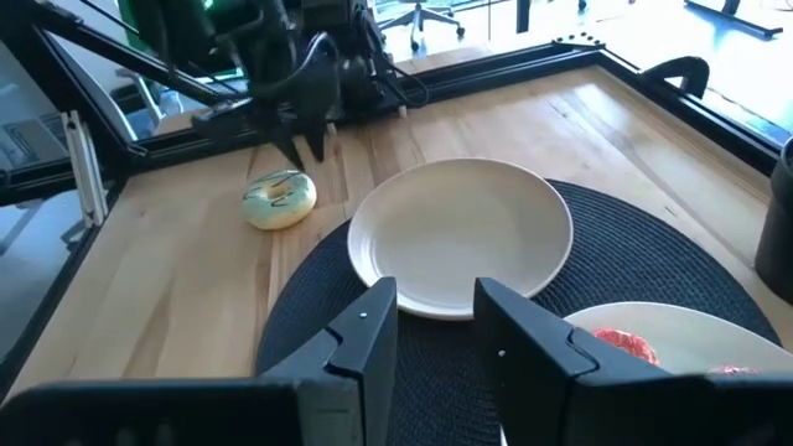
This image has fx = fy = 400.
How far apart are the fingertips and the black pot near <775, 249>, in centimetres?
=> 31.3 cm
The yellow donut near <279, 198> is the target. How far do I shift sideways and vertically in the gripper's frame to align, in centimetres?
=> left 14.7 cm / down 7.3 cm
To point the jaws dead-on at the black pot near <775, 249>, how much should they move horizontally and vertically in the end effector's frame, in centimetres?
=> right 25.7 cm / down 6.2 cm
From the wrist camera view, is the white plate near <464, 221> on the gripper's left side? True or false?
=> false
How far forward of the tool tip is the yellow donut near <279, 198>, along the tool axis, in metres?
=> 0.330 m
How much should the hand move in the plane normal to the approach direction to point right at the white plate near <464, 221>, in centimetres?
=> right 5.0 cm / down 8.1 cm
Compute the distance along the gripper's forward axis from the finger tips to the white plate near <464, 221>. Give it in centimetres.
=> 28.0 cm
